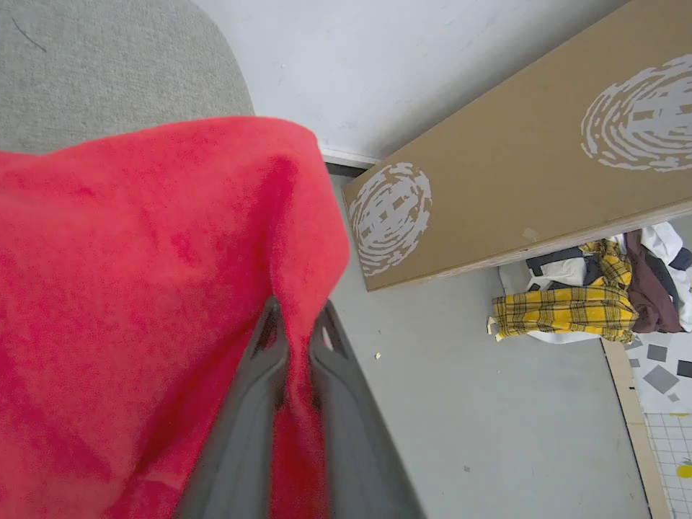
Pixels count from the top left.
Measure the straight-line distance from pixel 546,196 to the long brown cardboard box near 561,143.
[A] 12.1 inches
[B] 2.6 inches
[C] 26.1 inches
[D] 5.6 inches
[B] 2.6 inches
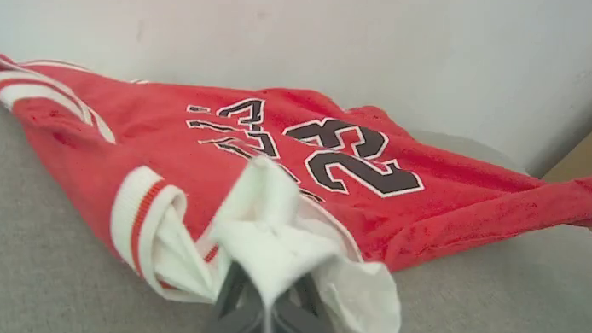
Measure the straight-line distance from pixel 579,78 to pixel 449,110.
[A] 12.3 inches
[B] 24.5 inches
[A] 12.3 inches
